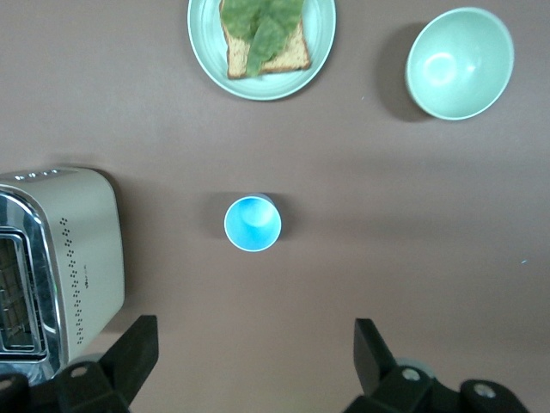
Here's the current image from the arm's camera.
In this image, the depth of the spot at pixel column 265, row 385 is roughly 61.0 cm.
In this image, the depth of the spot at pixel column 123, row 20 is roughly 46.6 cm.
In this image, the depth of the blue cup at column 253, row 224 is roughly 53.3 cm.
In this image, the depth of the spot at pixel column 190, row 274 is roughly 55.8 cm.
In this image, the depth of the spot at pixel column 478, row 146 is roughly 50.4 cm.
